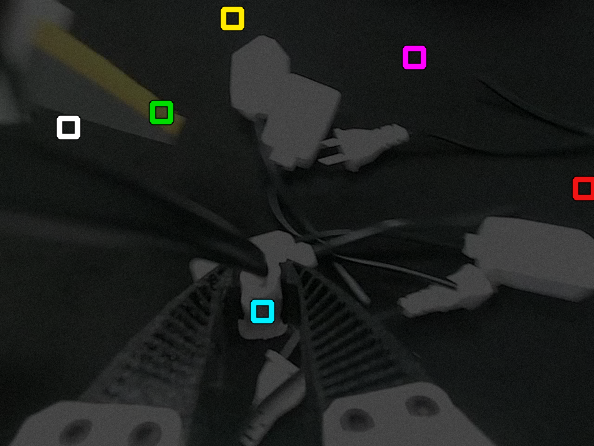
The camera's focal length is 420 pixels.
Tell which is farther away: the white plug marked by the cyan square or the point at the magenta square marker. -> point at the magenta square marker
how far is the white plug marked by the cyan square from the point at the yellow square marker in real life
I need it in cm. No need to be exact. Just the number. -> 28
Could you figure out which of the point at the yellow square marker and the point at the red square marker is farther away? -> point at the yellow square marker
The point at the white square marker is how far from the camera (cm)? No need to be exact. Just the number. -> 28
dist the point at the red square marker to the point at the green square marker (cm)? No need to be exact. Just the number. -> 23
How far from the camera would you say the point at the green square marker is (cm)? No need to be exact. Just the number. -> 16
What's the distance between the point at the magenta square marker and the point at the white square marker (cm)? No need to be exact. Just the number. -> 24
